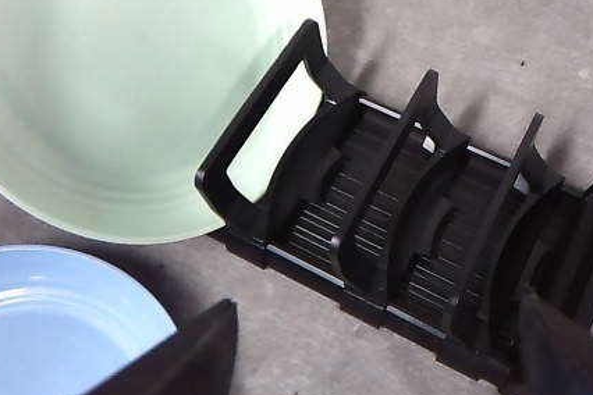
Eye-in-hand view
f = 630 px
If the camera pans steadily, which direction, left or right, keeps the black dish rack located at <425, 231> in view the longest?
right
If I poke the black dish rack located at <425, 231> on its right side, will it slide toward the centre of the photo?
yes
